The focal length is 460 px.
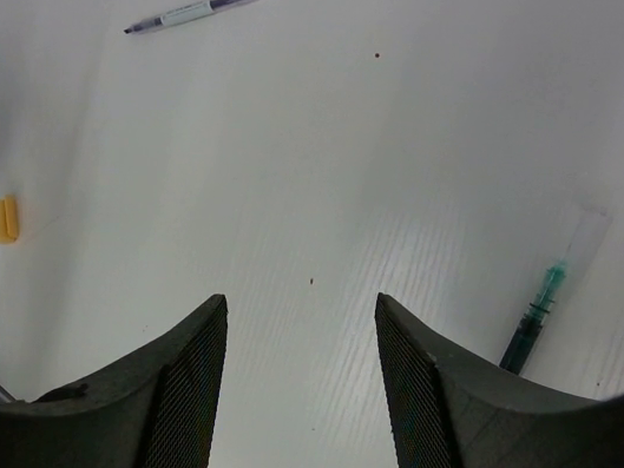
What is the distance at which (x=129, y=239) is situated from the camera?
1.161ft

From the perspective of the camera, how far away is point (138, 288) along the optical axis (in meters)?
0.345

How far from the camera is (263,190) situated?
0.974 ft

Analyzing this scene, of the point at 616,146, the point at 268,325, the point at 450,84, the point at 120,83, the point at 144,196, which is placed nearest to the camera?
the point at 616,146

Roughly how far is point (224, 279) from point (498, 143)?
0.185 m

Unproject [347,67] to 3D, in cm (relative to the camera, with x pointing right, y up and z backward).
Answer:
(2.1, 9.9, -27.5)

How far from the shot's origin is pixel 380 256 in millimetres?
256

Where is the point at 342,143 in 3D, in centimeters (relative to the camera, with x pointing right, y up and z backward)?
(1.8, 5.3, -27.3)

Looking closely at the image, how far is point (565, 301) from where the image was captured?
21.1cm

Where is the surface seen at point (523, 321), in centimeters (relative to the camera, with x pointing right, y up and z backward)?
(9.9, -4.1, -21.5)

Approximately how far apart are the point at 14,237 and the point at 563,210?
0.450 meters

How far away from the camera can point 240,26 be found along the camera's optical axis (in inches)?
12.51

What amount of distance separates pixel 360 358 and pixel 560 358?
0.100m

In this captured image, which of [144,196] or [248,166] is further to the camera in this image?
[144,196]

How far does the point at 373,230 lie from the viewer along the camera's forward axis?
0.850 ft

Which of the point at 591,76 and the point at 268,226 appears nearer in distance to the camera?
the point at 591,76

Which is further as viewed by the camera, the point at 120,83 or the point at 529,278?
the point at 120,83

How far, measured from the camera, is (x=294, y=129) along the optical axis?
29.0 cm

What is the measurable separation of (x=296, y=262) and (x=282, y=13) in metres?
0.163

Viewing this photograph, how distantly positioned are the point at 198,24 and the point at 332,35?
114mm

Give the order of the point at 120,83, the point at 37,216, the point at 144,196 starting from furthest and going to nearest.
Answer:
the point at 37,216
the point at 120,83
the point at 144,196

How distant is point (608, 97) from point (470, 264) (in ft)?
0.321

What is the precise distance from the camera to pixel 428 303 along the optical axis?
24.1 centimetres
